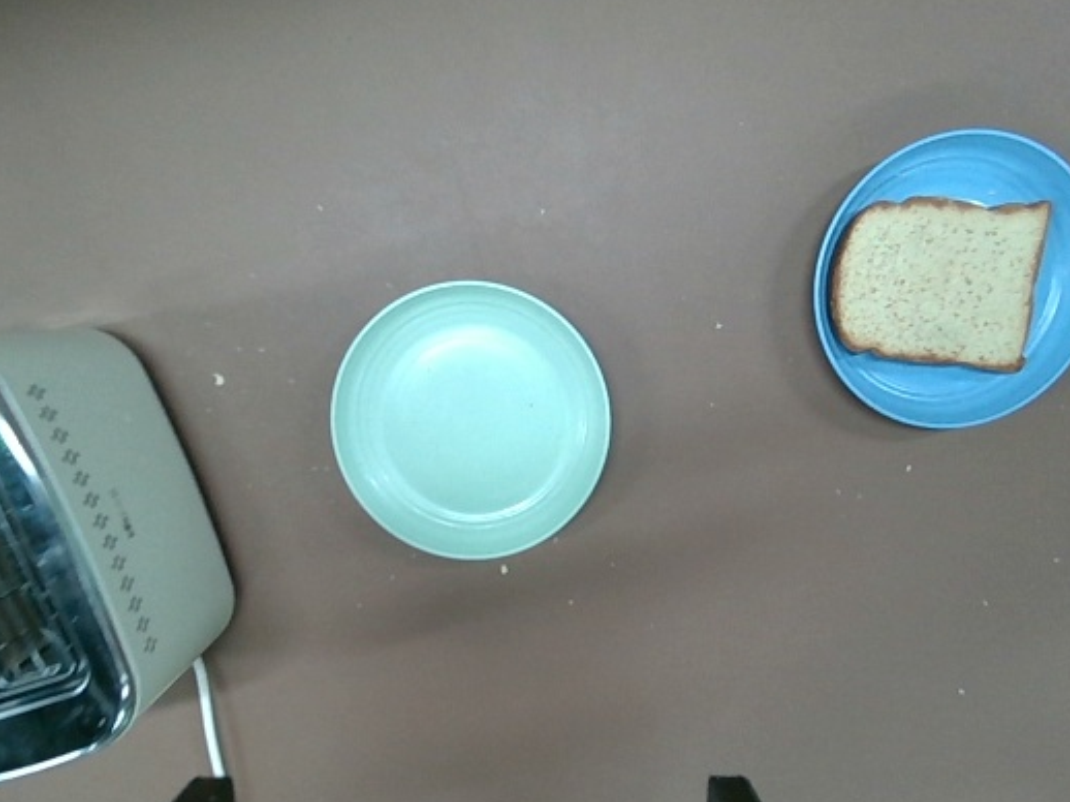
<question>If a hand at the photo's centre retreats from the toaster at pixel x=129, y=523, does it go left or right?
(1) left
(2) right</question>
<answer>(2)</answer>
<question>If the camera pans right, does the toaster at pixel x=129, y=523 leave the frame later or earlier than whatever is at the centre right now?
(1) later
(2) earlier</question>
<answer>(2)</answer>
